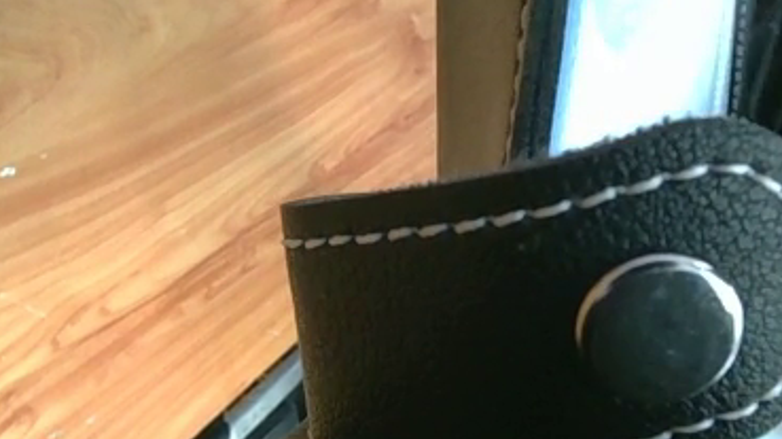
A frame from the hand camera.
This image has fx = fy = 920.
Edge to edge, how wide is the dark round snap stud?
1.4 cm
